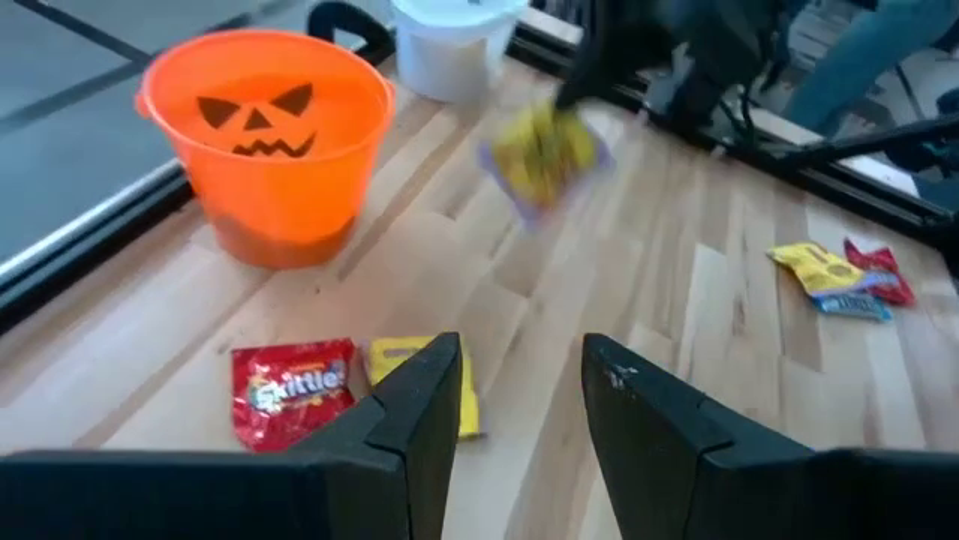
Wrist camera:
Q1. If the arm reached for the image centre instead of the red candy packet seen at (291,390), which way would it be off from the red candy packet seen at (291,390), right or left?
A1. Right.

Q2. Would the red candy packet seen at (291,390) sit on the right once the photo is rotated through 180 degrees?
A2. Yes.

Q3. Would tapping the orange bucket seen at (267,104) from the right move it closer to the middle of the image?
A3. No.

